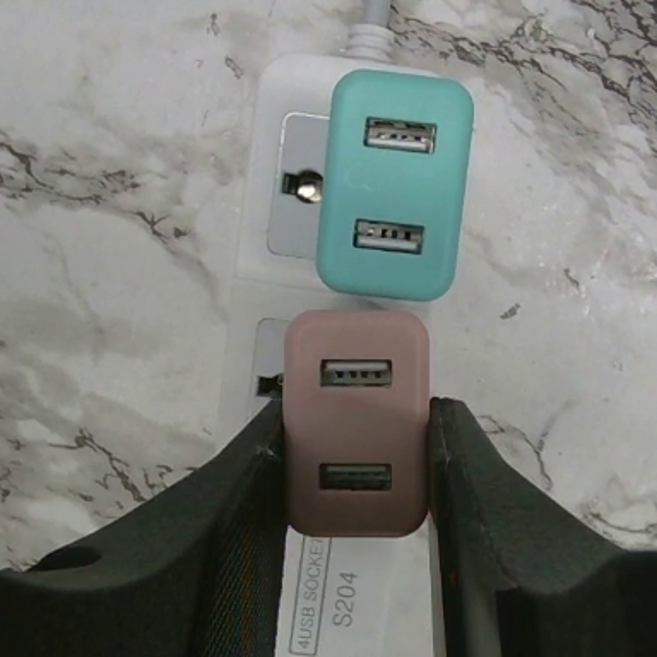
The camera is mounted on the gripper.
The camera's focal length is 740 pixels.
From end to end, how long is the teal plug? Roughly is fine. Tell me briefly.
About 4 cm.
